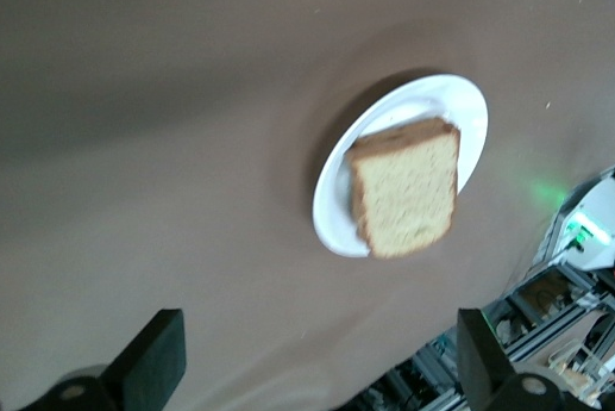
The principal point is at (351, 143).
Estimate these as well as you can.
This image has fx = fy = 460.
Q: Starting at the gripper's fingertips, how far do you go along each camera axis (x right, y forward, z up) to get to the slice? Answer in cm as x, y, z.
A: (6.0, 27.4, 4.0)
